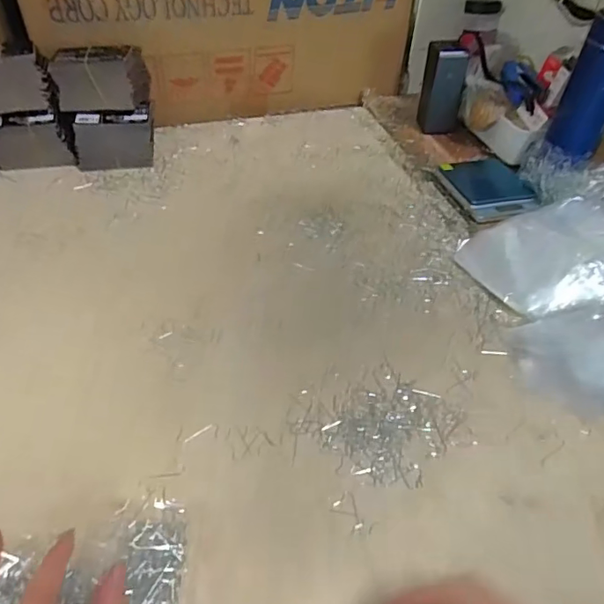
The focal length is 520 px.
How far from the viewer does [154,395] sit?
0.464m

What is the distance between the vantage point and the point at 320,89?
2.842 feet

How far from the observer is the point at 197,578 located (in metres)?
0.358

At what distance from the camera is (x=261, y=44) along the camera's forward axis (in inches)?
30.68

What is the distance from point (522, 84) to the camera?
713 mm

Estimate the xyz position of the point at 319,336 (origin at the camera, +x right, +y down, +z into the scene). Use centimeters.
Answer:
(1.7, 3.5, 52.0)

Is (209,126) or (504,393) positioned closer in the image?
(504,393)

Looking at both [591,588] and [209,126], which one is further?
[209,126]

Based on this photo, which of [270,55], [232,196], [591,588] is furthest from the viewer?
[270,55]

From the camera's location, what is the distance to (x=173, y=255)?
59.7 centimetres

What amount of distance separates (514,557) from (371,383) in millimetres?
176

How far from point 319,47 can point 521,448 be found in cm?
65.9

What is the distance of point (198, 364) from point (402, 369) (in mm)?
193

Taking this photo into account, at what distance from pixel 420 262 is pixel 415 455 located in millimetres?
250

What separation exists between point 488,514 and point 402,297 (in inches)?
9.35

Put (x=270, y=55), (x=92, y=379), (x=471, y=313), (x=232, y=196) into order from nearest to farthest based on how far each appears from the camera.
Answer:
(x=92, y=379) < (x=471, y=313) < (x=232, y=196) < (x=270, y=55)

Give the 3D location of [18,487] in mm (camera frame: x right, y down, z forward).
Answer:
(-218, 142, 398)

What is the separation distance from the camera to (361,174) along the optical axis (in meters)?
0.732

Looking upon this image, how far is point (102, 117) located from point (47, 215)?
0.151 metres

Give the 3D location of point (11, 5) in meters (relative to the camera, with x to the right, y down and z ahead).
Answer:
(-0.382, -0.389, 0.680)

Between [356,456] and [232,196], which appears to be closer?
[356,456]

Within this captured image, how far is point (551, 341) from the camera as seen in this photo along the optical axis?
0.516 meters

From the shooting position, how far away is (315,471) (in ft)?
1.373
